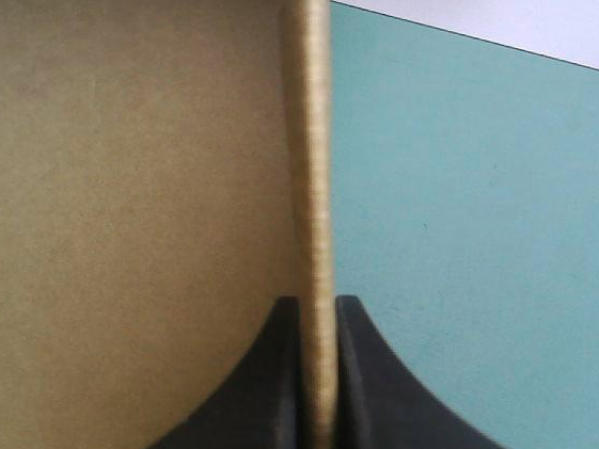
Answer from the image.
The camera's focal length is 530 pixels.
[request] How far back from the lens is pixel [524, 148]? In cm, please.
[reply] Its depth is about 47.0 cm.
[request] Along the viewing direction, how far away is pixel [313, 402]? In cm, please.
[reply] I'd estimate 9.6 cm.
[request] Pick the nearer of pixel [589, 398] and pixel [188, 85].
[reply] It looks like pixel [188, 85] is nearer.
